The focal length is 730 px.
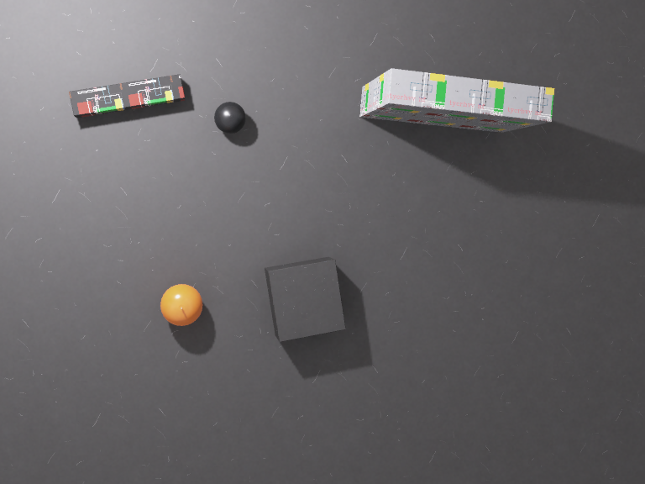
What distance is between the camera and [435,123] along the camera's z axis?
4.587 ft

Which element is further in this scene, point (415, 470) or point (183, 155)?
point (415, 470)

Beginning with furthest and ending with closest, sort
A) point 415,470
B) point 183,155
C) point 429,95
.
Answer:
point 415,470 > point 183,155 > point 429,95

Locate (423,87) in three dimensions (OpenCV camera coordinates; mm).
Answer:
(167, -254, 1203)

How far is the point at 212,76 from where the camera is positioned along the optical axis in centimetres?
133.6

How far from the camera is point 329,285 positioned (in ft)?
4.363

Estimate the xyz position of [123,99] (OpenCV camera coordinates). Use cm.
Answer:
(-34.7, -24.8, 127.4)

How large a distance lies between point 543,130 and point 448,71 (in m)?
0.231

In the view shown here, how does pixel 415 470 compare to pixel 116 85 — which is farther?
pixel 415 470

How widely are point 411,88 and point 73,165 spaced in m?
0.609

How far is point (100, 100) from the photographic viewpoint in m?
1.267

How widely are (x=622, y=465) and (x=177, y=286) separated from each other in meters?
1.001

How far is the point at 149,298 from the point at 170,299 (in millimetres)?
75

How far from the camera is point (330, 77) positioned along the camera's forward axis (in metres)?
1.376

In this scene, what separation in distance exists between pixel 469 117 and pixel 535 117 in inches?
4.32

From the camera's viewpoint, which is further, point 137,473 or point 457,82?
point 137,473

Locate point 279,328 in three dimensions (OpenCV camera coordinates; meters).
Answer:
(-0.078, 0.155, 1.317)

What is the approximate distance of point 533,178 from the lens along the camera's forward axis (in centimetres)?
146.3

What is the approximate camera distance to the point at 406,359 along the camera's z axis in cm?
143.5

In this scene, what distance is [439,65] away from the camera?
141.4 cm

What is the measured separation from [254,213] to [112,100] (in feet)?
1.054

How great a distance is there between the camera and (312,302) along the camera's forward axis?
52.20 inches

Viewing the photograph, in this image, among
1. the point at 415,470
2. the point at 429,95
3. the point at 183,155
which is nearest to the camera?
the point at 429,95
